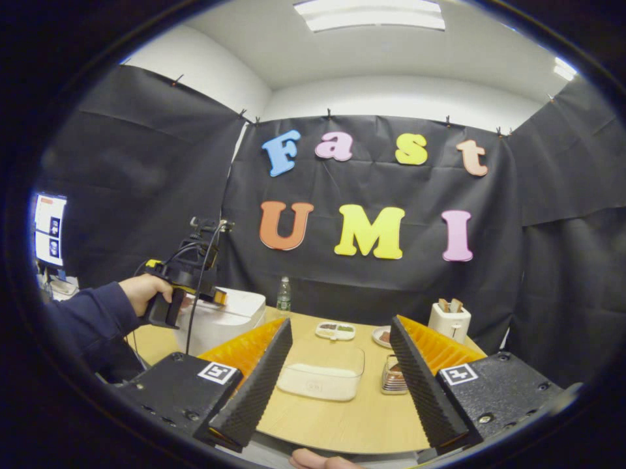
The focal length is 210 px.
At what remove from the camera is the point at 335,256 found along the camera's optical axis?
3.619ft

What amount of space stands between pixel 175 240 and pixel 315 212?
86.6 cm

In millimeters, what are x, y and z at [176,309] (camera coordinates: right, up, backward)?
(-258, -150, -301)

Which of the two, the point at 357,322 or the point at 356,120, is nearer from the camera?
the point at 357,322

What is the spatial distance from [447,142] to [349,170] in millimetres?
701

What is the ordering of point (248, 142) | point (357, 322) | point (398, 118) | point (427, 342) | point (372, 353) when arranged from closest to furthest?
point (427, 342), point (372, 353), point (357, 322), point (398, 118), point (248, 142)

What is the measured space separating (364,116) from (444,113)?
2.257ft

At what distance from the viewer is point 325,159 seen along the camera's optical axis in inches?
48.49

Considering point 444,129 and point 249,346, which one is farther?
point 444,129

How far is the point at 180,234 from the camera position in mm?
1060

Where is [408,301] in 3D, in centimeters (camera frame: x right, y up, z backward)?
(47.8, -39.3, -93.4)

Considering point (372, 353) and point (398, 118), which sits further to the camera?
point (398, 118)

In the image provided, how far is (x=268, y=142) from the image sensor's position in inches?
53.64

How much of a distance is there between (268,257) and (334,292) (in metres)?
0.441

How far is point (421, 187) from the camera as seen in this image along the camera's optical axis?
104.0cm

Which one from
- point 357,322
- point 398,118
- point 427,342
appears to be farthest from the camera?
point 398,118

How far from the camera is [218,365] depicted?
2.76 inches

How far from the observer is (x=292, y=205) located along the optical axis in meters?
1.218

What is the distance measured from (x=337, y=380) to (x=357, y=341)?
36.2cm

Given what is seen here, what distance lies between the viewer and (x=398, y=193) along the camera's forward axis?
1.077 m

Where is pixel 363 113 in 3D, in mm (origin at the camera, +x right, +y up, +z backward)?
(340, 1033, -1288)

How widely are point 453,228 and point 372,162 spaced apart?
645 millimetres

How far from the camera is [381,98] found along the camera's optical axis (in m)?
1.349
